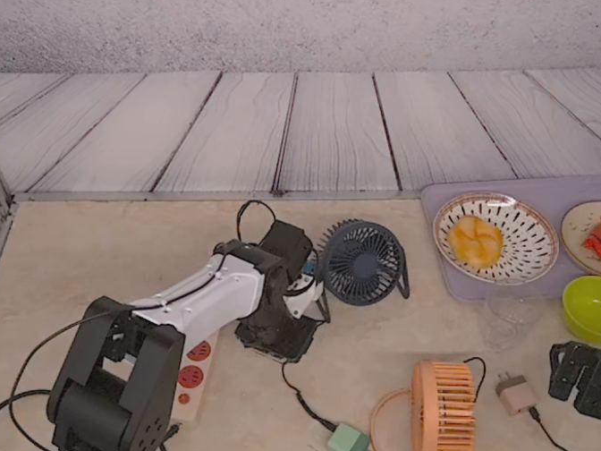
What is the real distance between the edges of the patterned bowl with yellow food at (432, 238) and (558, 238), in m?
0.210
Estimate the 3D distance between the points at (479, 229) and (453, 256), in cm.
6.9
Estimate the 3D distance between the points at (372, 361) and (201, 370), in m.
0.254
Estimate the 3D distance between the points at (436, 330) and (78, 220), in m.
0.658
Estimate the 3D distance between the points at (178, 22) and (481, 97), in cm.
50.2
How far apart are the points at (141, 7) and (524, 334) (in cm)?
75.6
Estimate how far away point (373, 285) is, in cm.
102.9
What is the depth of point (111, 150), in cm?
119.4
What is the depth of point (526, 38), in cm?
103.3
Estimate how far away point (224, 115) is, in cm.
113.9
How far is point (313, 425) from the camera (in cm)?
93.7
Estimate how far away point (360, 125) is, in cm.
115.6
